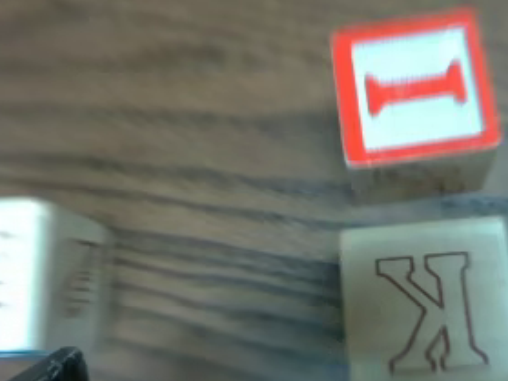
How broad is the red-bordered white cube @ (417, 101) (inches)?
1.1
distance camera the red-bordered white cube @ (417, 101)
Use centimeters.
11.4
